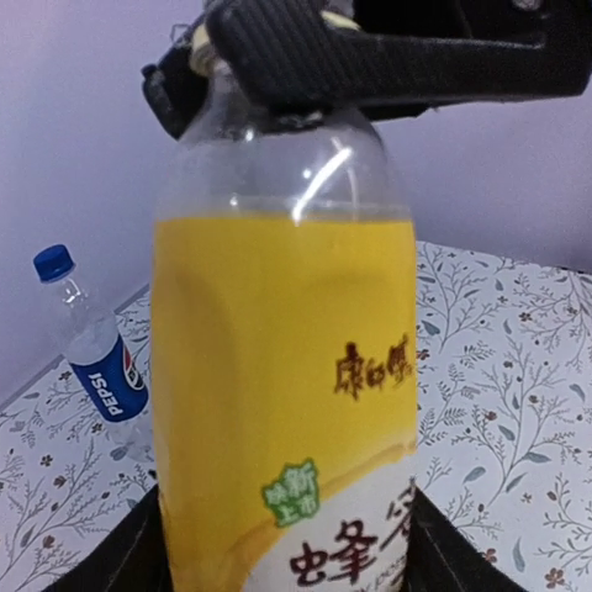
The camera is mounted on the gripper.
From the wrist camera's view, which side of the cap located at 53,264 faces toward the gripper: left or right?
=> right
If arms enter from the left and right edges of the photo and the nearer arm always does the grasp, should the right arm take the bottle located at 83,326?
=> no
